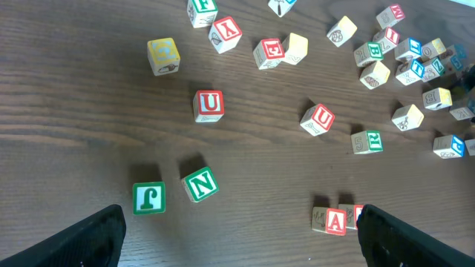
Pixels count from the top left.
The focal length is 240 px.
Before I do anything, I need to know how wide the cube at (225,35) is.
The cube at (225,35): about 41 mm.
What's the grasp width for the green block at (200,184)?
Best guess: 31 mm.
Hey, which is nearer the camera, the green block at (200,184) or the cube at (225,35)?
The closer one is the green block.
